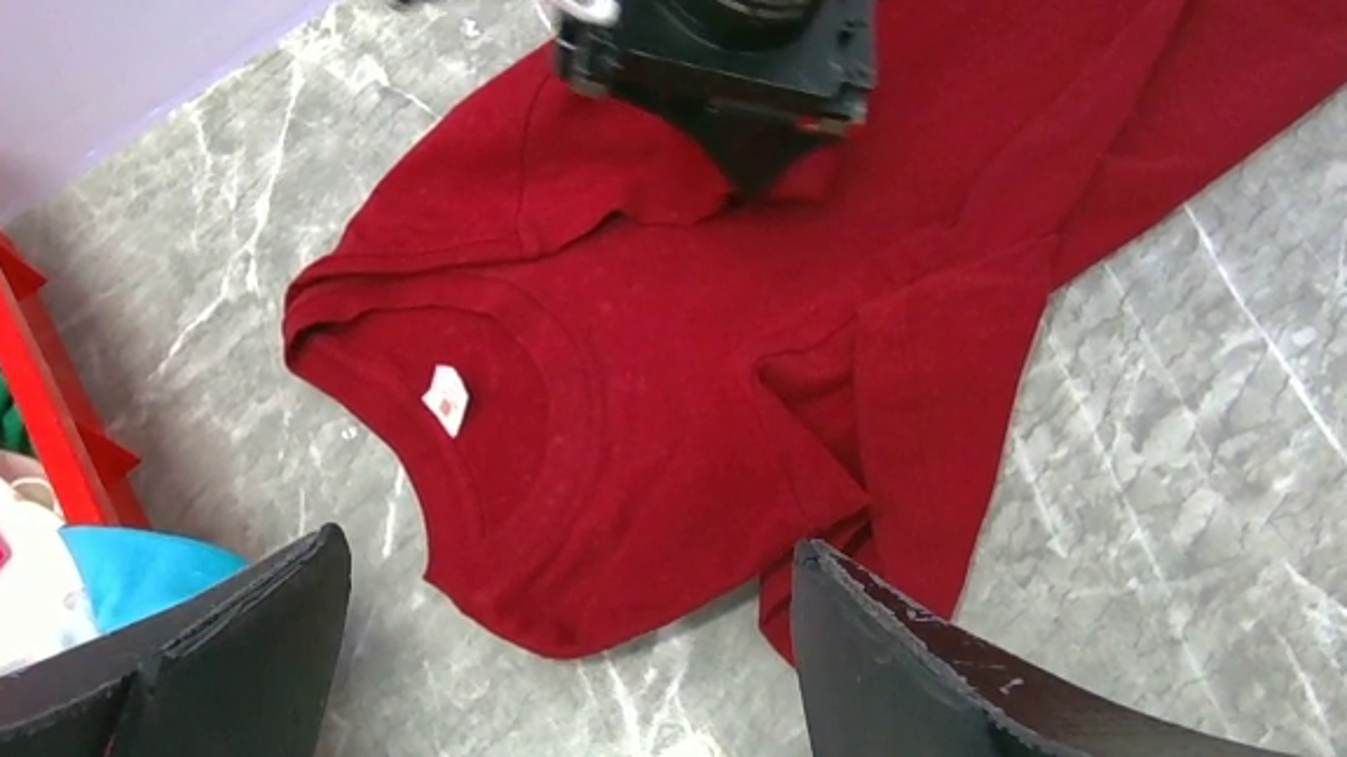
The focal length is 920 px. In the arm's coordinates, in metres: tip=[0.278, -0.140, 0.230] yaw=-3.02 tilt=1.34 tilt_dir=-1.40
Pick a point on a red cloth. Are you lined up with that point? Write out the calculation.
Red cloth: at (708, 385)
Spot straight below the gripper: (712, 749)
Gap right in the picture ~ 0.005 m
Gap up in the picture ~ 0.149 m
Picture right, in the arm's axes = (cos(yaw), sin(yaw)) = (cos(-3.02), sin(-3.02)) = (-0.993, -0.121)
Picture up, in the arm's axes = (-sin(yaw), cos(yaw)) = (0.121, -0.993)
Move = gap right * picture right + gap up * picture up = 0.005 * (-0.993, -0.121) + 0.149 * (0.121, -0.993) = (0.013, -0.149) m
Goal = tip + move = (0.278, -0.140) + (0.013, -0.149) = (0.291, -0.289) m
Distance to move = sqrt(0.013**2 + (-0.149)**2) = 0.150 m
Lined up (within 0.02 m)? 0.150 >= 0.02, so no
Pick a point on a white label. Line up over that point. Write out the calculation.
White label: at (448, 397)
Spot straight below the gripper: (712, 749)
Gap right in the picture ~ -0.113 m
Gap up in the picture ~ 0.155 m
Picture right, in the arm's axes = (cos(yaw), sin(yaw)) = (cos(-3.02), sin(-3.02)) = (-0.993, -0.121)
Picture up, in the arm's axes = (-sin(yaw), cos(yaw)) = (0.121, -0.993)
Move = gap right * picture right + gap up * picture up = -0.113 * (-0.993, -0.121) + 0.155 * (0.121, -0.993) = (0.131, -0.140) m
Goal = tip + move = (0.278, -0.140) + (0.131, -0.140) = (0.409, -0.280) m
Distance to move = sqrt(0.131**2 + (-0.140)**2) = 0.192 m
Lined up already (within 0.02 m)? 0.192 >= 0.02, so no
